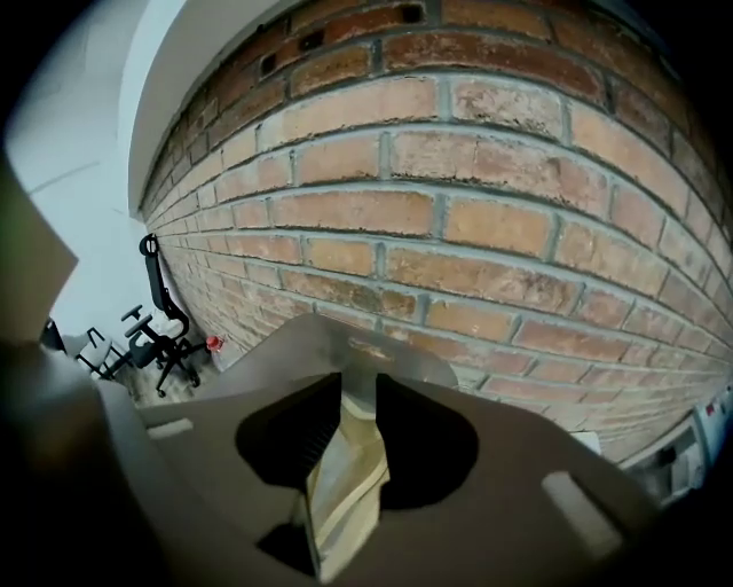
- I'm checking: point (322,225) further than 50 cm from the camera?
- No
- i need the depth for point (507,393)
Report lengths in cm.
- The depth is 22.0 cm.
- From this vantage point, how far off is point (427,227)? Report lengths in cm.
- Looks like 16.6 cm.
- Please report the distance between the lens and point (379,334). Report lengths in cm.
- The camera is 25.1 cm from point (379,334).
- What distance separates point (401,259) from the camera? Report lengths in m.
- Point (401,259) sits about 0.195 m away.
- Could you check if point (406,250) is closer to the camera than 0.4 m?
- Yes
